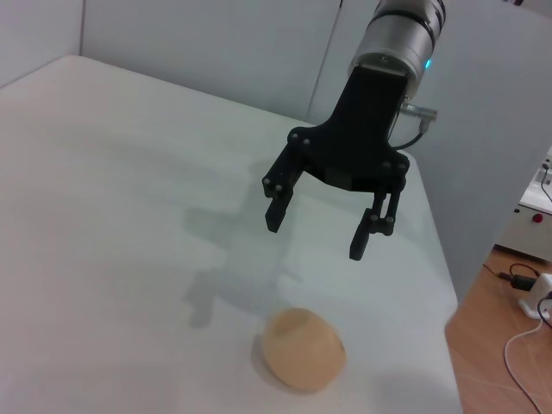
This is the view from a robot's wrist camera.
[request] Does the pastry stretch wider than 3.8 cm?
(A) No (B) Yes
[reply] (B) Yes
[request] Which object lies further away from the lens, the pastry or the white box?
(A) the white box (B) the pastry
[reply] (A) the white box
